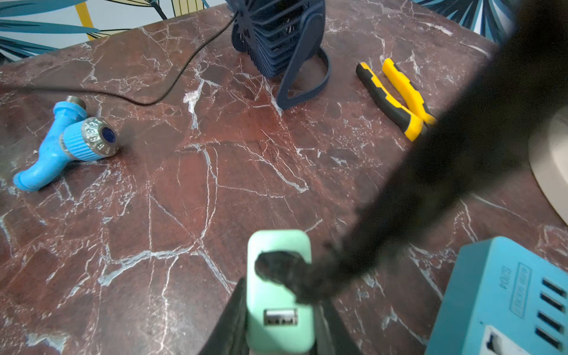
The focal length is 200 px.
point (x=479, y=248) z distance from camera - 15.0 cm.
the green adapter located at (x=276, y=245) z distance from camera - 8.1 cm.
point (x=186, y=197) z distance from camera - 19.7 cm.
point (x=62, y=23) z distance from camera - 35.2 cm.
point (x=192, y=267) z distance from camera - 16.6 cm.
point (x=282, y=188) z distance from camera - 19.9 cm.
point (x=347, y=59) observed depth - 30.1 cm.
